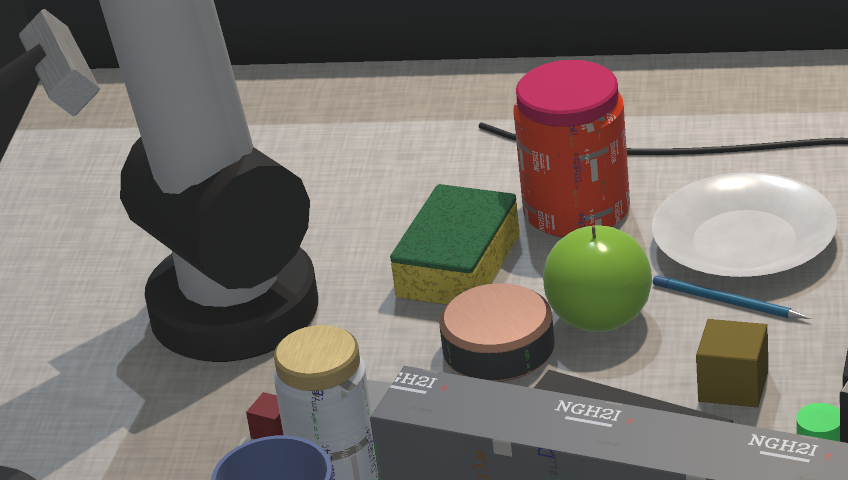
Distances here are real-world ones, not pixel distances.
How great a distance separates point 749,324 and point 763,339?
19 mm

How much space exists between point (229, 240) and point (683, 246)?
0.364m

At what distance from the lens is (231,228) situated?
179.2 centimetres

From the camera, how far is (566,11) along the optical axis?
2.168 meters

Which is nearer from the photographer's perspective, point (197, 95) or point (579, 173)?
point (197, 95)

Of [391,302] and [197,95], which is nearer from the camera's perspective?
[197,95]

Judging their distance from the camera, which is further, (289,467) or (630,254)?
(630,254)

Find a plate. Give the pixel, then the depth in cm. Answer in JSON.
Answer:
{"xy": [744, 224], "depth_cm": 192.6}

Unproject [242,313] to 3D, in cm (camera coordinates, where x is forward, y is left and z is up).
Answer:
(184.3, 13.9, -5.6)

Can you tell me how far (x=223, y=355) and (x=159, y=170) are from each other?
0.155 meters

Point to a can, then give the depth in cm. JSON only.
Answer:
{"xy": [497, 332], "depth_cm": 179.0}

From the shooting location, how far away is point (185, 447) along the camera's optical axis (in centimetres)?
177.2

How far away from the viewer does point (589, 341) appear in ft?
5.996

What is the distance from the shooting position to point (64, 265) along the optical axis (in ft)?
6.512

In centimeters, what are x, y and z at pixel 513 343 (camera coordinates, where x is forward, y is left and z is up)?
(177.9, -6.6, -7.6)

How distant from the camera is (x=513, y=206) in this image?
192.9 cm

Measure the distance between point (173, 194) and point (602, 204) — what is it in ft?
1.150

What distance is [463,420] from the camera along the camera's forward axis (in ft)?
4.807

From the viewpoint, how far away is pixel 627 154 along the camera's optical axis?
203.3 cm
